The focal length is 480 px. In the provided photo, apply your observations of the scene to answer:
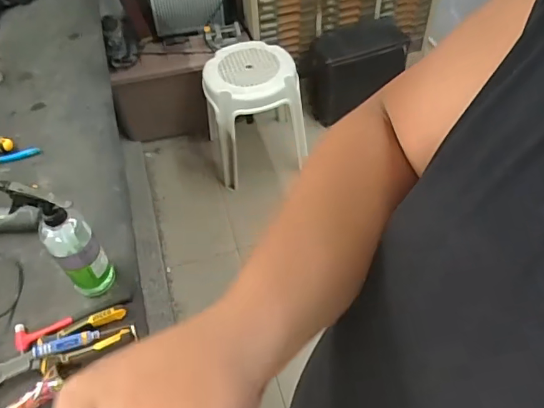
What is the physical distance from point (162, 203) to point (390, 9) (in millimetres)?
1217

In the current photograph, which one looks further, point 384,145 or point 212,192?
point 212,192

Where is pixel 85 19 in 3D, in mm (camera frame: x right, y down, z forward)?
(-500, -492, 1235)

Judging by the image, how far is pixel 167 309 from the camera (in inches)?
63.59

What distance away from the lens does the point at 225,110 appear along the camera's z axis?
1.575m

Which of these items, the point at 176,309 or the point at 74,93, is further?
the point at 176,309

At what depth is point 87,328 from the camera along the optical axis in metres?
0.726

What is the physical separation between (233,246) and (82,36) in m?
0.833

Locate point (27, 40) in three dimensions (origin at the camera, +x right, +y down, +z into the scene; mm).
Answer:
(-646, -431, 1218)

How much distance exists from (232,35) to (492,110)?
1.609 metres

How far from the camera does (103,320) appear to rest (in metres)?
0.733

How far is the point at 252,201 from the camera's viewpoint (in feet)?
5.790

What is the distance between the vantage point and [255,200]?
1.763 meters

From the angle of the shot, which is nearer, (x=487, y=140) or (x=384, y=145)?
(x=487, y=140)

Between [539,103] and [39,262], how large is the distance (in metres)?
0.781

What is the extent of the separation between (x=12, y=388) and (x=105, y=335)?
0.139m

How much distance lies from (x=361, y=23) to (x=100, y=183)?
142.7cm

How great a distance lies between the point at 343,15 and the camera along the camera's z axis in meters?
1.870

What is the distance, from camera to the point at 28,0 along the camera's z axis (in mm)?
1408

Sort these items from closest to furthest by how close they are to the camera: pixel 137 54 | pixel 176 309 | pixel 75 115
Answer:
1. pixel 75 115
2. pixel 176 309
3. pixel 137 54

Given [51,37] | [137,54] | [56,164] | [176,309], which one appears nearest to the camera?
[56,164]

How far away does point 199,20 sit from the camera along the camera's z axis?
6.249 feet

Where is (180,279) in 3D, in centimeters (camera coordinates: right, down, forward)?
(-31.2, 25.2, 163.7)
